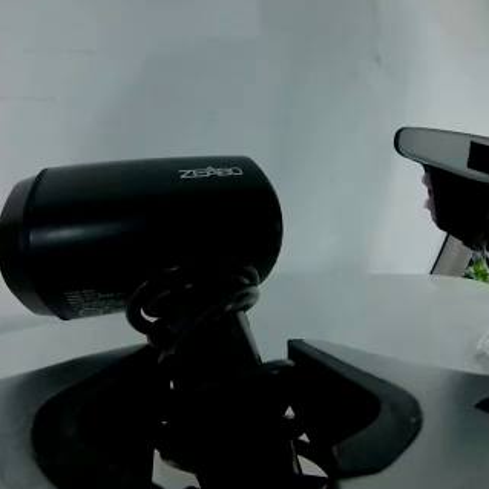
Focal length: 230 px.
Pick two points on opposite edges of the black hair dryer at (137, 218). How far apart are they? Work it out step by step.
Actual span ≈ 6.6 cm
Endpoints: (133, 159), (144, 305)
Span in pixels = √((144 − 133)² + (305 − 159)²) = 146 px
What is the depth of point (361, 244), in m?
0.41
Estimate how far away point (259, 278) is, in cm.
11.0
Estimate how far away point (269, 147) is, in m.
0.23
